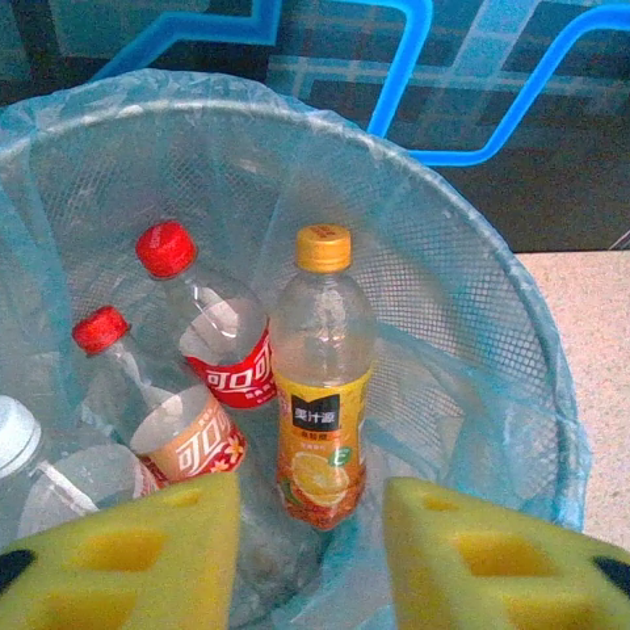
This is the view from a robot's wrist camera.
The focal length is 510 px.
Compute the lateral displacement of the bin at (500, 341) from the center of the fingertips. In meters, please.
Answer:
right by 0.086
Tell me the distance from the viewpoint to the orange juice bottle at (323, 395). In meters, please. Leave out the unit.
Answer:
0.298
How far forward is the bin at (500, 341), measured from the fingertips along where the gripper points (meters)? Leave out the unit.
Answer:
0.134
